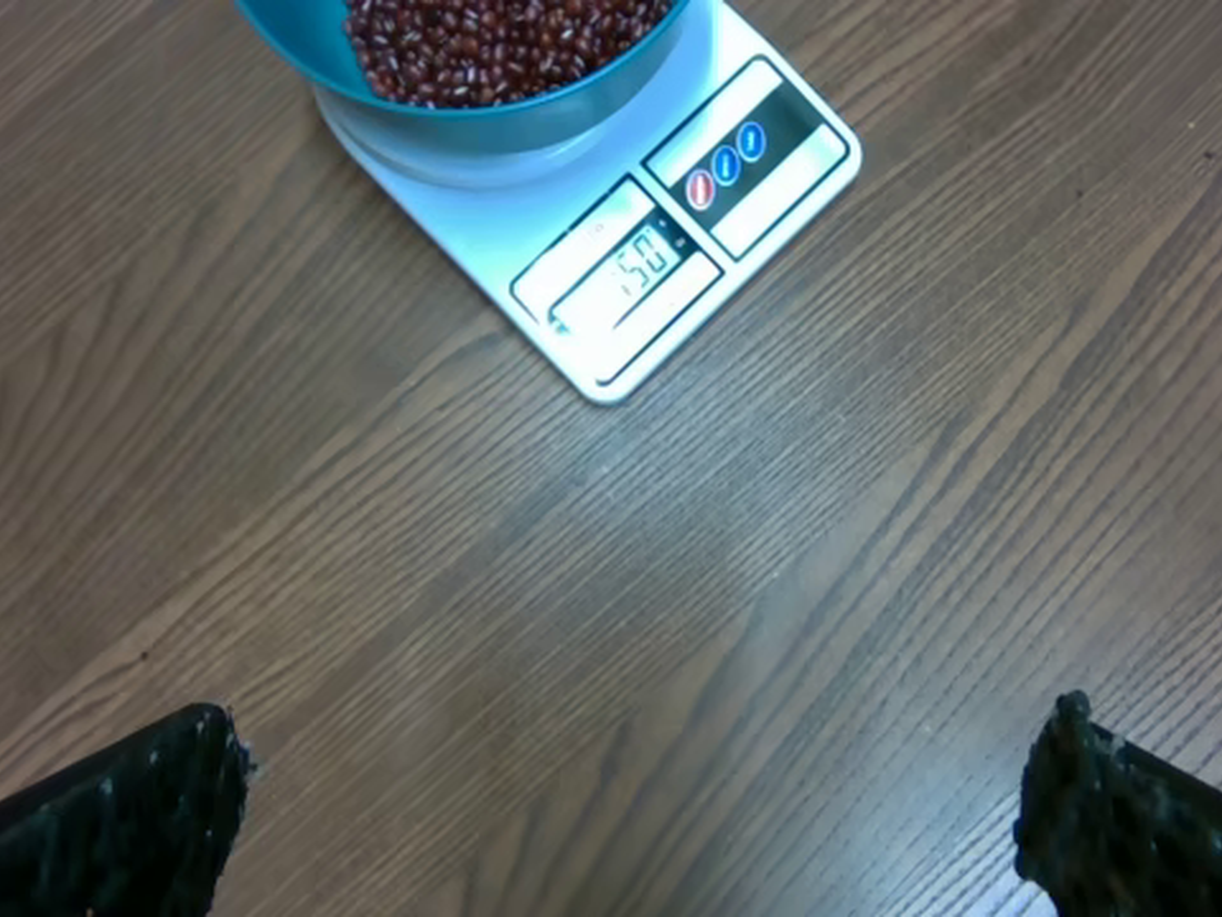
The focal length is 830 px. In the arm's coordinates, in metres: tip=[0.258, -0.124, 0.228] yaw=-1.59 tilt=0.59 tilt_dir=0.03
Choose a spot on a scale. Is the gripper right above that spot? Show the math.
Scale: pixel (609, 230)
Going straight down, the gripper lands at: (660, 626)
Offset right in the image ≈ -0.021 m
Offset up in the image ≈ 0.156 m
Image right, in the arm's axes = (cos(yaw), sin(yaw)) = (cos(-1.59), sin(-1.59)) = (-0.019, -1.000)
Image up, in the arm's axes = (-sin(yaw), cos(yaw)) = (1.000, -0.019)
Move = offset right * image right + offset up * image up = -0.021 * (-0.019, -1.000) + 0.156 * (1.000, -0.019) = (0.156, 0.018) m
Goal = tip + move = (0.258, -0.124) + (0.156, 0.018) = (0.414, -0.106) m
Length of the move = sqrt(0.156^2 + 0.018^2) = 0.157 m
Lined up (within 0.02 m)? 0.157 >= 0.02, so no
